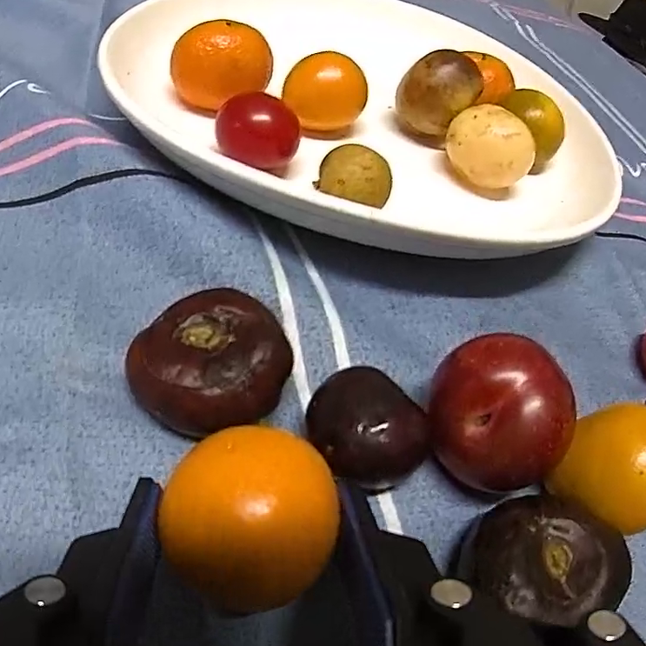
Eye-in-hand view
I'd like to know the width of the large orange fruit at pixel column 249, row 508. 3.5cm
